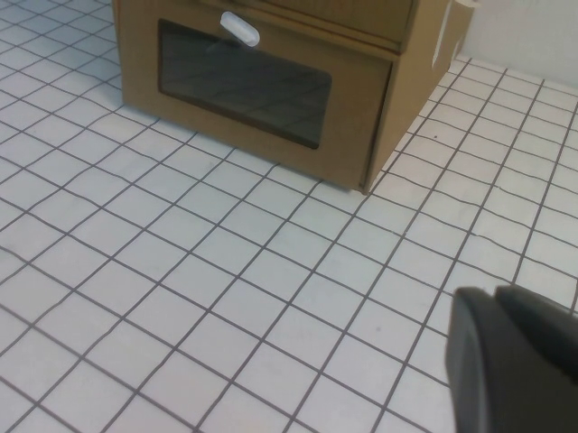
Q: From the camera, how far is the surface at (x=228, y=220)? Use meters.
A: Roughly 0.488 meters
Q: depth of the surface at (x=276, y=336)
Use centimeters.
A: Roughly 40.4 centimeters
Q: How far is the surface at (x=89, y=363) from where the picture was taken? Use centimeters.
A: Roughly 37.8 centimeters
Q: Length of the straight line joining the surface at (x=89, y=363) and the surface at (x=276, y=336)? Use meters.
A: Roughly 0.131 meters
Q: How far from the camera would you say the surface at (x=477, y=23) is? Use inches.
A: Roughly 28.8 inches
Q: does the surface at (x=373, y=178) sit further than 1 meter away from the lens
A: No
